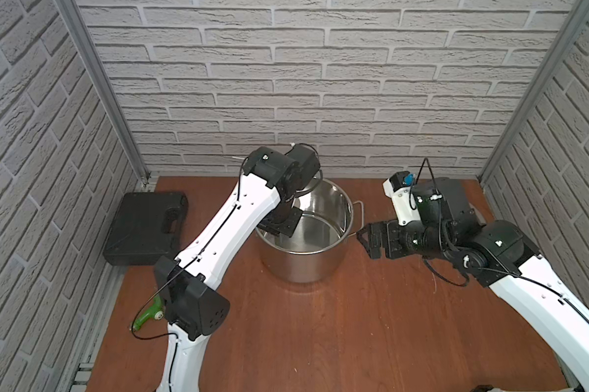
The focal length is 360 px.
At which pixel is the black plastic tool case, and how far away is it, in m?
(146, 230), 1.012 m
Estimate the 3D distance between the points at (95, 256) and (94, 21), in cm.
60.6
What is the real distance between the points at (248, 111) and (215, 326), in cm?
70.2
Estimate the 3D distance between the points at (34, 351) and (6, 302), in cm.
14.8
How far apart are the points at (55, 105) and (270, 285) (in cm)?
67.0
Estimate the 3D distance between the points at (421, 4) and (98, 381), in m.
1.158
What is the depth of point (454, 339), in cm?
88.4
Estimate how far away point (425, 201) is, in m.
0.518
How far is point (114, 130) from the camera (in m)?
1.079
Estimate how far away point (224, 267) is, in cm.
53.2
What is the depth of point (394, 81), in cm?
99.7
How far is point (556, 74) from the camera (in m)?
0.938
